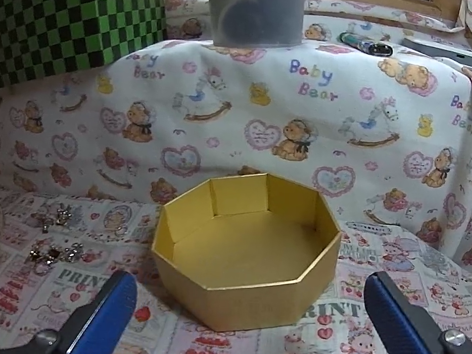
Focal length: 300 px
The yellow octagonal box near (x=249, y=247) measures 115 mm across.
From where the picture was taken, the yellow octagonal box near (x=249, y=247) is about 232 mm away.
